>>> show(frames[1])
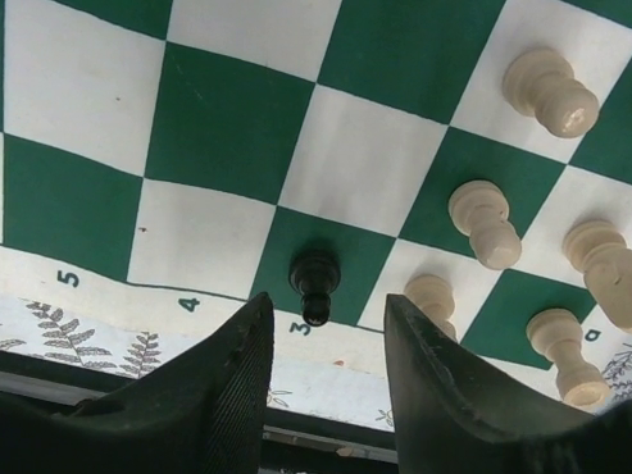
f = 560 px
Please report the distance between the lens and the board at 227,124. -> It's 14.5 centimetres away.
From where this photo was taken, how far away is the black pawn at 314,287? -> I'd say 16.3 centimetres.
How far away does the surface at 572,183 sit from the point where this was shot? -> I'd say 15.6 centimetres.
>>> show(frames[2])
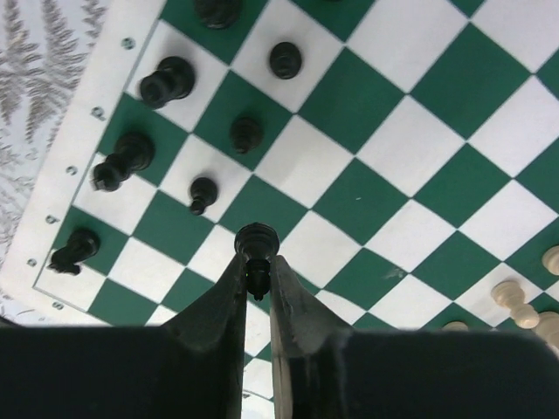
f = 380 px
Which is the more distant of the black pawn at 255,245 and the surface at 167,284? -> Probably the surface at 167,284.
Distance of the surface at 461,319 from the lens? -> The camera is 24.2 centimetres from the surface at 461,319.
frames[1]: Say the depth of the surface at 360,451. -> Depth: 23.2 centimetres.
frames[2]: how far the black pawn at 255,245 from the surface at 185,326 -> Roughly 8.0 centimetres in a straight line.
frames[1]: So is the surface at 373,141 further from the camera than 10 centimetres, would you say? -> Yes
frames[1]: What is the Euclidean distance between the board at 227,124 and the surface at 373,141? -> Somewhere around 3.9 centimetres.
